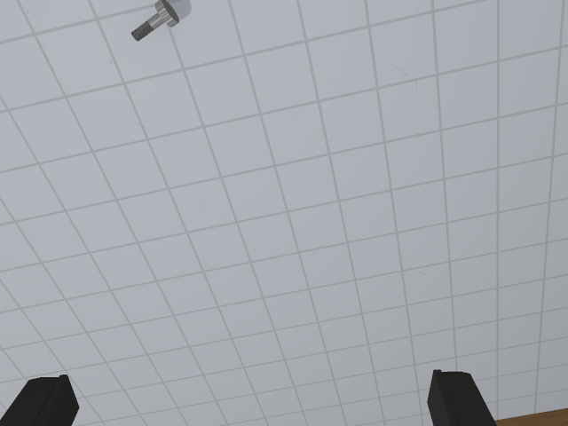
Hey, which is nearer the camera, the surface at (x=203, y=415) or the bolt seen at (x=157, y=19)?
The bolt seen at (x=157, y=19)
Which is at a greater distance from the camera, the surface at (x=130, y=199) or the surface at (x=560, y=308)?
The surface at (x=560, y=308)
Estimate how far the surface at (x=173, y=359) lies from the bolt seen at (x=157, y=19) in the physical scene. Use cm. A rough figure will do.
37 cm
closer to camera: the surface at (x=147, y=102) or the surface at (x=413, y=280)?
The surface at (x=147, y=102)
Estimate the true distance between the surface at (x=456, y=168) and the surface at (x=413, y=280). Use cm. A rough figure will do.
13 cm
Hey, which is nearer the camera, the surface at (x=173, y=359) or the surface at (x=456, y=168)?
The surface at (x=456, y=168)
